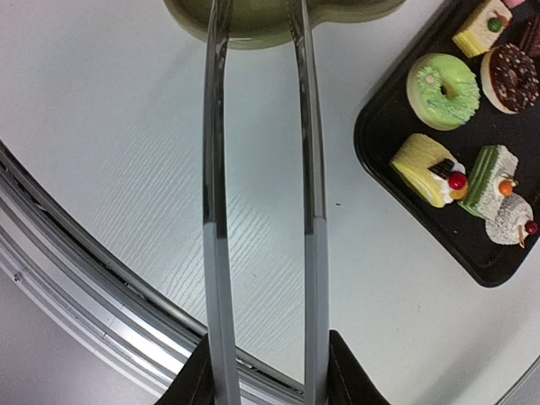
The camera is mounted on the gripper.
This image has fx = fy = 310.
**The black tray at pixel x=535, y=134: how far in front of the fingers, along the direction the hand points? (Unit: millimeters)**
It's 193 millimeters.

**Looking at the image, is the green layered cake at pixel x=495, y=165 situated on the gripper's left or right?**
My answer: right.

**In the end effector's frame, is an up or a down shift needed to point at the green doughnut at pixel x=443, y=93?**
Go up.

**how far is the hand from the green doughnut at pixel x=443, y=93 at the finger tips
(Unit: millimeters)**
About 241 millimeters.

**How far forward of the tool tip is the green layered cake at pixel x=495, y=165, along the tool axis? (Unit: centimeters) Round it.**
Close to 15 centimeters.

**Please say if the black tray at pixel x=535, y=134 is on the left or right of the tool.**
From what I can see, right.

